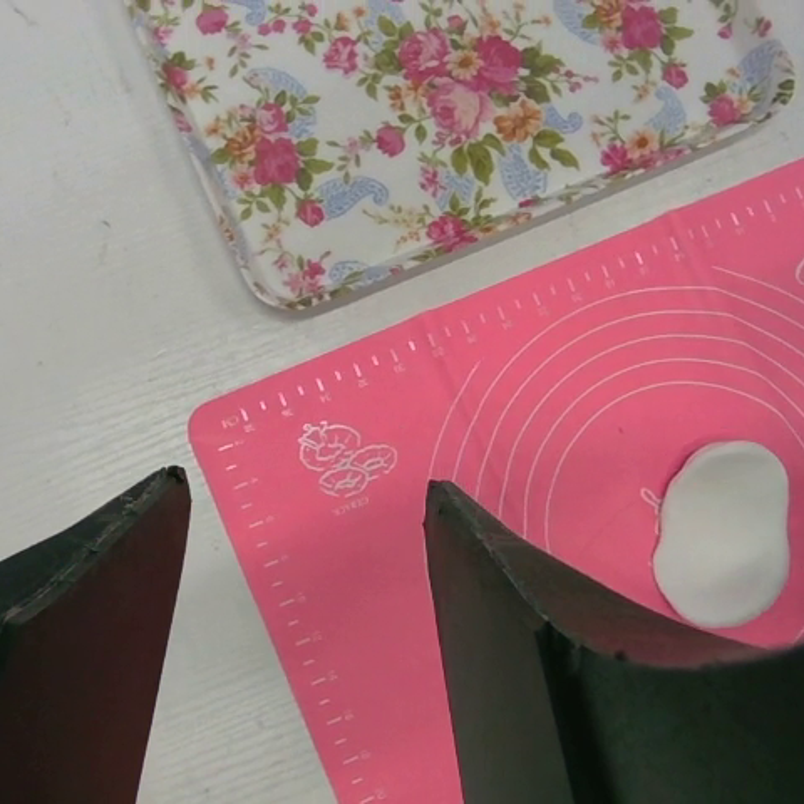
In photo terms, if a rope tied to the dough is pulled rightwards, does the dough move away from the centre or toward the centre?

away from the centre

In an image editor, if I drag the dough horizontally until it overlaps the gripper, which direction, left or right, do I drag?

left

